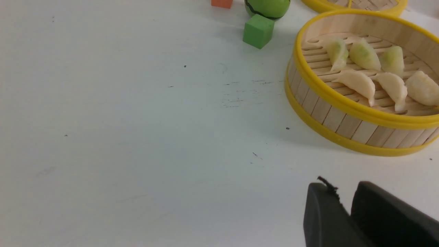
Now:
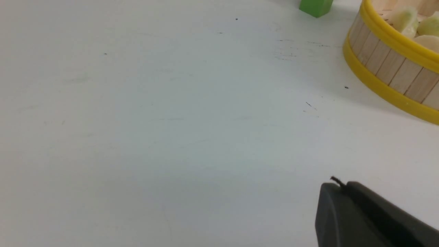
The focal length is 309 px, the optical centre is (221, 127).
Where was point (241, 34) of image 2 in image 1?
[190, 84]
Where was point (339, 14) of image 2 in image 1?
[281, 39]
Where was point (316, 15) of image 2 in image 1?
[259, 47]
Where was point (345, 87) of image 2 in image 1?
[287, 128]
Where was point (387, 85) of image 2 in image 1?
[321, 124]
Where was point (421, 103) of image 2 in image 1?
[350, 139]
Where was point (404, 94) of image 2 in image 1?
[336, 132]
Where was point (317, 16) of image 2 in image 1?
[259, 47]
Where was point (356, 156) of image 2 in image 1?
[295, 204]
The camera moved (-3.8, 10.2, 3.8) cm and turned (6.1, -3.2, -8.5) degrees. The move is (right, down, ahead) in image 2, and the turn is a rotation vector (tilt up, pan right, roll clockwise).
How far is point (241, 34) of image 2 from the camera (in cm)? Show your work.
Match in image 1: (190, 84)
Lens distortion: small
With the camera's turn undone = (190, 84) rotated by (-6.1, 3.2, 8.5) degrees = (212, 114)
Parallax in y = 114 − 34 = 80 px
Pixels from centre = 114 − 127 = -13 px
Depth = (focal length × move down − pixels from centre × move ahead) ÷ parallax = (309 × 10.2 − (-13) × 3.8) ÷ 80 = (3151.8 − (-49.4)) ÷ 80 = 3201.2 ÷ 80 = 40.0 cm
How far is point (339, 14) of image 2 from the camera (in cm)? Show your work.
Match in image 1: (281, 39)
Lens distortion: small
With the camera's turn undone = (281, 39) rotated by (-6.1, 3.2, 8.5) degrees = (307, 84)
Parallax in y = 84 − 14 = 70 px
Pixels from centre = 84 − 127 = -43 px
Depth = (focal length × move down − pixels from centre × move ahead) ÷ parallax = (309 × 10.2 − (-43) × 3.8) ÷ 70 = (3151.8 − (-163.4)) ÷ 70 = 3315.2 ÷ 70 = 47.4 cm
